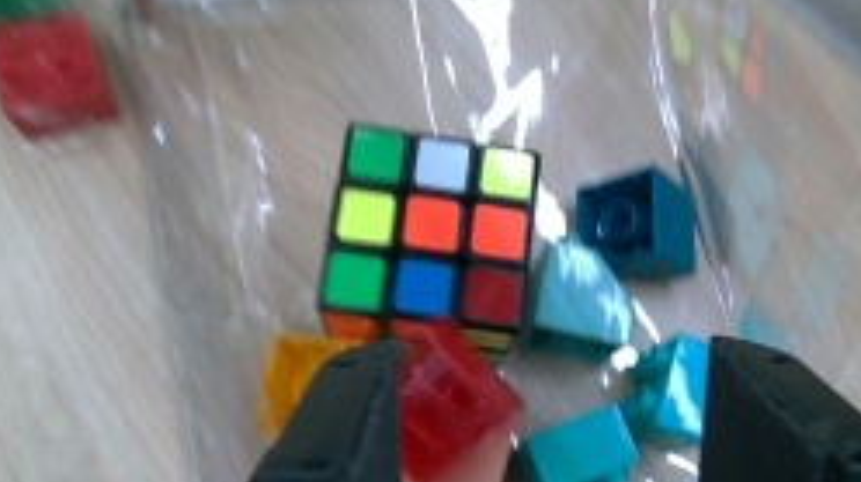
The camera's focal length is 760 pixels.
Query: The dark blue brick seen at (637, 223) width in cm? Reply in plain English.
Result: The span of the dark blue brick seen at (637, 223) from edge to edge is 4.1cm.
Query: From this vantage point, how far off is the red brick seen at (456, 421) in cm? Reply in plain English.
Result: Seen from the camera, the red brick seen at (456, 421) lies at a depth of 20.7cm.
